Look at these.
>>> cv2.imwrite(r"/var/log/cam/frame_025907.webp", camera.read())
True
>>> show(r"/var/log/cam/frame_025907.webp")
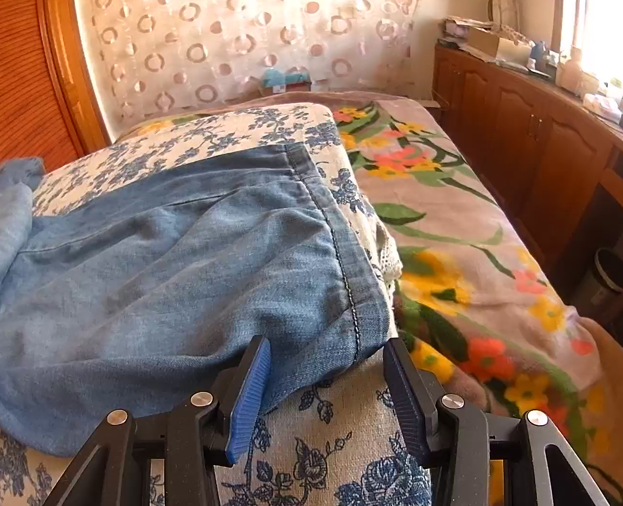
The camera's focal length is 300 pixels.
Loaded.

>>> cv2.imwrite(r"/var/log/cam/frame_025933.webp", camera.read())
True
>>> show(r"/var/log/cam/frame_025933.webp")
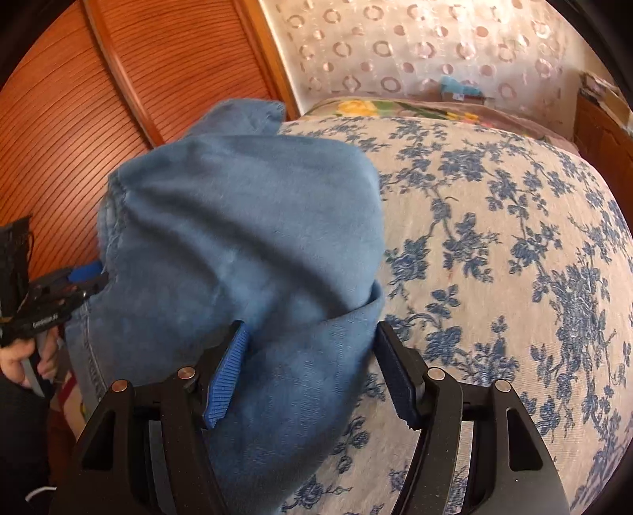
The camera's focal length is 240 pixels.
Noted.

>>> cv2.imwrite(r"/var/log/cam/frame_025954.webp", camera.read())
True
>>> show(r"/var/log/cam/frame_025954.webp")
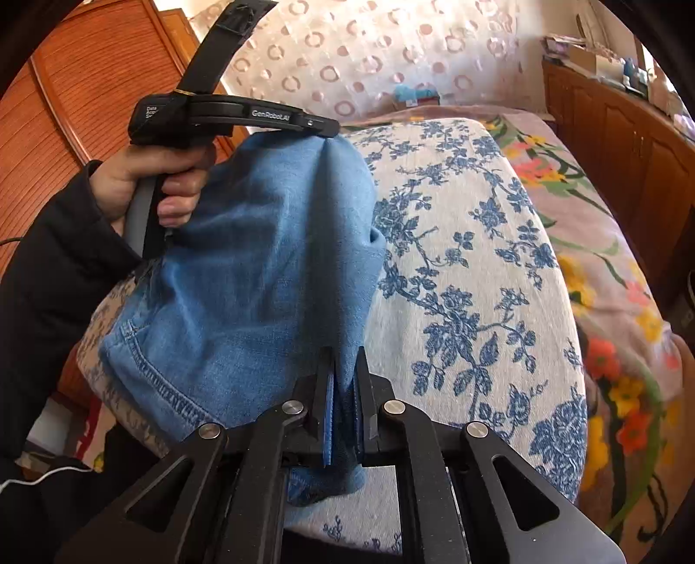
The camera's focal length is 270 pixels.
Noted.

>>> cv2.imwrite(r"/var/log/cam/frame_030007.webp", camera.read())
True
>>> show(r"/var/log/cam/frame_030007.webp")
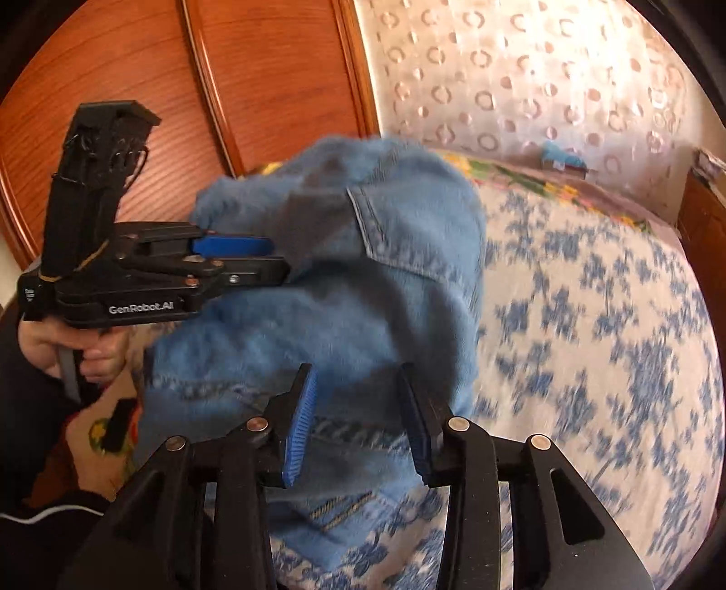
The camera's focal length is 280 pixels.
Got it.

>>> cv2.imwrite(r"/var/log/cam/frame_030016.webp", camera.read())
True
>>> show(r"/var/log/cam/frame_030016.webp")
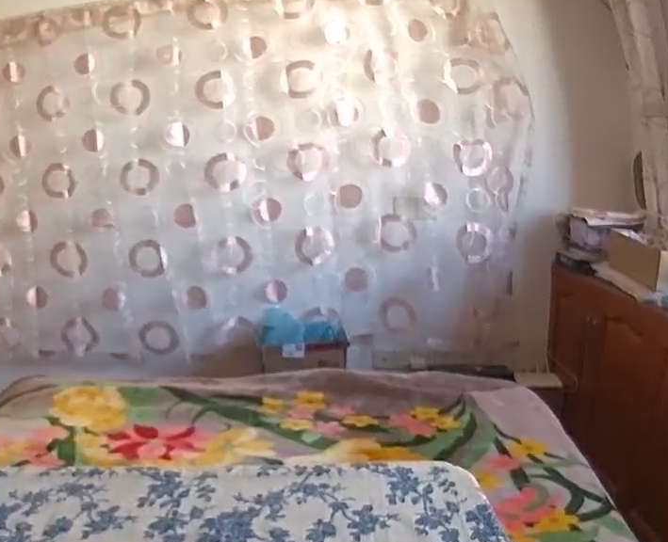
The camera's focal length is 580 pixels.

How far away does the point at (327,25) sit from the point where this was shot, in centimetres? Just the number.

205.8

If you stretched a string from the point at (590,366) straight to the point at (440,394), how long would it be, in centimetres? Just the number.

80.5

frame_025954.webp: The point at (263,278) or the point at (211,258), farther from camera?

point at (211,258)

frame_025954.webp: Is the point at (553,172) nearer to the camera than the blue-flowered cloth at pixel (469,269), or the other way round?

blue-flowered cloth at pixel (469,269)

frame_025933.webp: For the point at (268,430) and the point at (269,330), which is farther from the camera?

point at (269,330)

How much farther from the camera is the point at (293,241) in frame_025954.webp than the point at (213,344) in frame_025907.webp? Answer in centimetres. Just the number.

5.1

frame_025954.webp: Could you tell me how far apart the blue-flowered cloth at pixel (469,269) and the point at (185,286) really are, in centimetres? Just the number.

20.8

